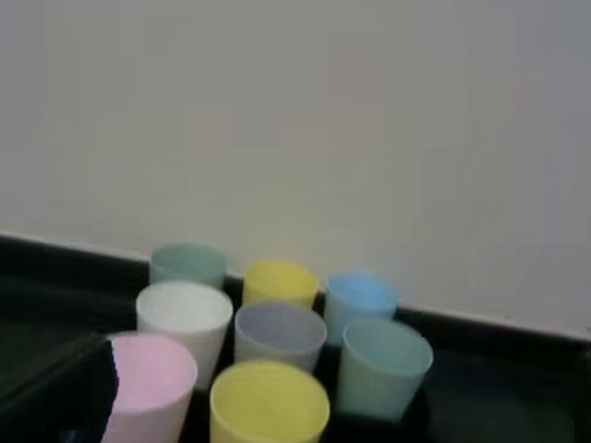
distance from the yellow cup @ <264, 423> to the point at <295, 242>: 22 centimeters.
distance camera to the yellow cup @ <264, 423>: 33 centimeters.
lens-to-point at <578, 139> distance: 49 centimeters.
